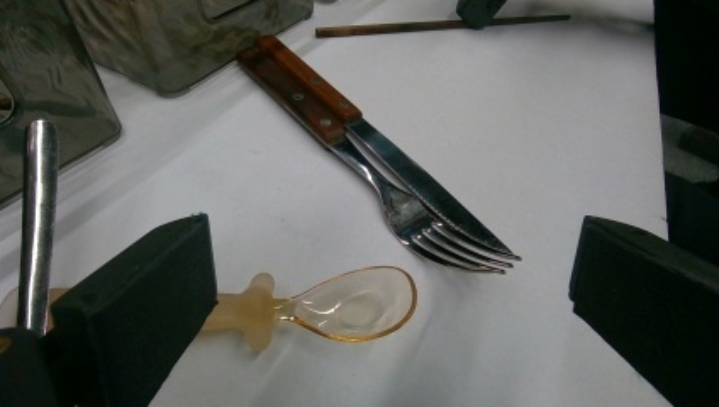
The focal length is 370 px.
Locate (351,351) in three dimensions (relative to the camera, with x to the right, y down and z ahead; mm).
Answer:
(-3, 53, 131)

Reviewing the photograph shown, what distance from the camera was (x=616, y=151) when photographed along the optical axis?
22.3cm

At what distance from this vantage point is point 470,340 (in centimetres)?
13.8

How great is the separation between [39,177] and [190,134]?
7.4 centimetres

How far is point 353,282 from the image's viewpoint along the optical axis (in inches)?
5.80

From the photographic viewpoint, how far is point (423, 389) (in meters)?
0.12

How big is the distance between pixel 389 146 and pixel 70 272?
0.486 ft

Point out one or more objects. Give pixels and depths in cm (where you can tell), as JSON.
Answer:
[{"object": "fork", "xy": [458, 255], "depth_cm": 15.9}, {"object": "wood-handled knife", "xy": [424, 185], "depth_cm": 18.0}, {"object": "metal utensil handle", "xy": [38, 211], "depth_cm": 12.0}, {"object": "clear amber spoon", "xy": [356, 304]}]

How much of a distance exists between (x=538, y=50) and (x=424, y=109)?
14.3 centimetres

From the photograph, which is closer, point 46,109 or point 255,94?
point 46,109

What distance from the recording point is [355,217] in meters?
0.17

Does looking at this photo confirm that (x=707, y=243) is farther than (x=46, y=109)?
Yes

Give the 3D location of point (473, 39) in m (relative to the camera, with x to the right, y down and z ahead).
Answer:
(0.093, -0.133, 0.298)

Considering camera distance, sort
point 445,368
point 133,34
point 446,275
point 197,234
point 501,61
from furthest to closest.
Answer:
point 501,61 > point 133,34 > point 446,275 > point 445,368 > point 197,234

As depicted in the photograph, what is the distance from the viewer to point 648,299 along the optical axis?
0.07 metres

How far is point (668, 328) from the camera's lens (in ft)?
0.21

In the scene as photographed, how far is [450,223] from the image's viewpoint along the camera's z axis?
0.17m

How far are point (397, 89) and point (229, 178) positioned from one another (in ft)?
0.41
